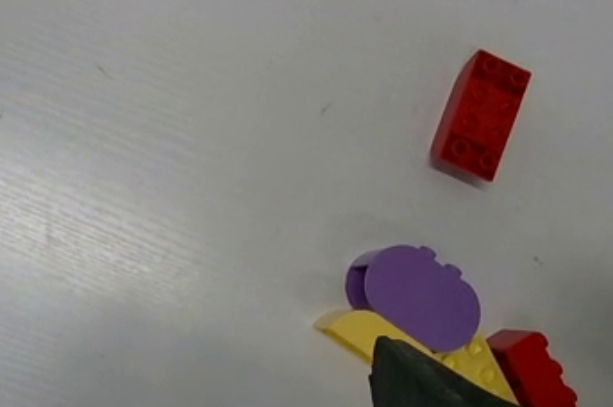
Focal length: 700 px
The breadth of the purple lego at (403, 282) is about 3.8 centimetres.
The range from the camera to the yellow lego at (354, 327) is 33.9 centimetres.
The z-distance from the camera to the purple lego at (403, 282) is 34.1 centimetres.
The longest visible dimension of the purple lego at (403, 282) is 6.8 centimetres.
